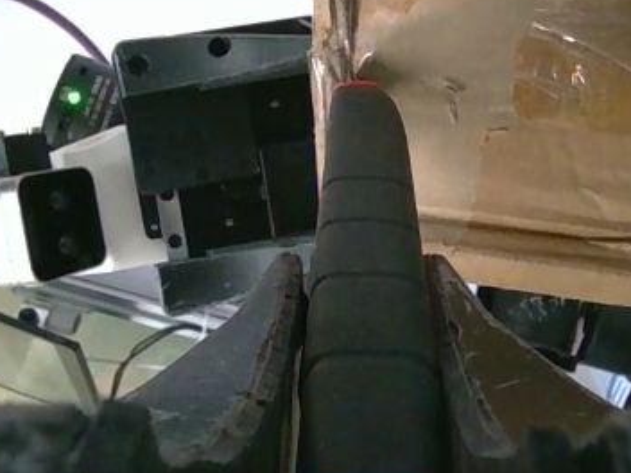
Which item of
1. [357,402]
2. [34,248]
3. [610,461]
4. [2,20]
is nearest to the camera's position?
[610,461]

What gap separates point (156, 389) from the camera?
87mm

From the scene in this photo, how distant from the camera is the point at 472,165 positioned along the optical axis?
219 mm

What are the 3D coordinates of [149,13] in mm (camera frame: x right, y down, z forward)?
(-180, -244, 839)

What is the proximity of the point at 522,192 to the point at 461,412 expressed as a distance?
0.145 metres

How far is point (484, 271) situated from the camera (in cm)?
22.2

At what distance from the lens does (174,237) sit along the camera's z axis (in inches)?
12.71

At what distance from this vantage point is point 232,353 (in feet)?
0.319

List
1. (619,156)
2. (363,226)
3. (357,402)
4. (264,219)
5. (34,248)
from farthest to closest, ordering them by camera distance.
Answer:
(264,219)
(34,248)
(619,156)
(363,226)
(357,402)

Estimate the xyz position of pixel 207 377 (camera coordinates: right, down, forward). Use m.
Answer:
(-0.012, 0.016, 0.089)

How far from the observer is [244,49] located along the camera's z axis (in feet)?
0.958

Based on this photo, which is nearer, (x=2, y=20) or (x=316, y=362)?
(x=316, y=362)

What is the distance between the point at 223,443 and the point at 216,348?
0.032 meters

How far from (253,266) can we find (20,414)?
26.9 centimetres

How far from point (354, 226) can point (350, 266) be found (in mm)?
11

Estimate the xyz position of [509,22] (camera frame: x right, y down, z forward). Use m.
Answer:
(0.055, -0.060, 0.210)

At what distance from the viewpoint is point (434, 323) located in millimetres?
112

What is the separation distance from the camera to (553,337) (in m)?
0.554

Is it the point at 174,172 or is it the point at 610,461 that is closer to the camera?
the point at 610,461

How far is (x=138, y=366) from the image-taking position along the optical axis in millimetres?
984

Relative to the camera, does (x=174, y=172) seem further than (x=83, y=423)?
Yes

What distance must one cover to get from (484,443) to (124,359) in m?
0.953

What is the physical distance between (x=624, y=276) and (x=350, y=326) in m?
0.121
